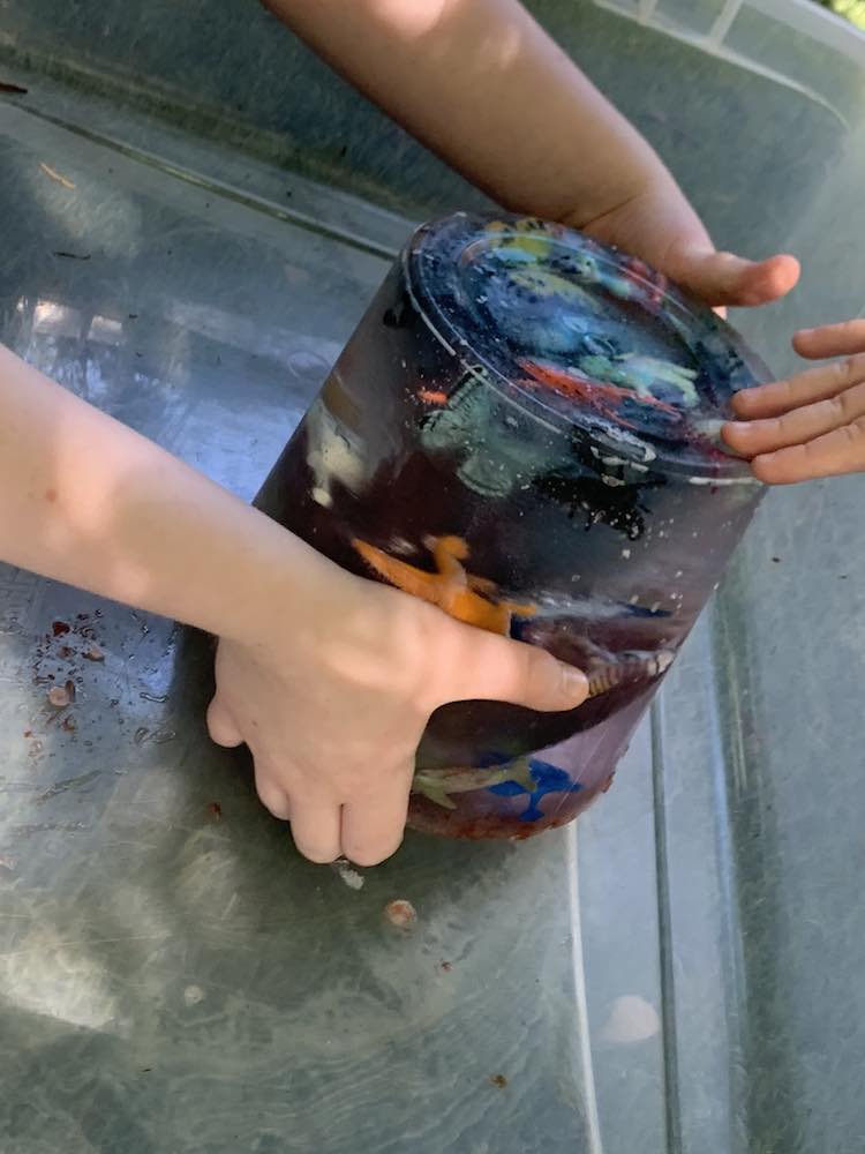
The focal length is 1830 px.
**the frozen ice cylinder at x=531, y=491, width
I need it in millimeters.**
About 159 mm across.

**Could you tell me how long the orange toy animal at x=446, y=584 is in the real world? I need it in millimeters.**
Best guess, 61 mm.

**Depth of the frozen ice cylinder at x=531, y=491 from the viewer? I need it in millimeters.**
The frozen ice cylinder at x=531, y=491 sits about 561 mm away.

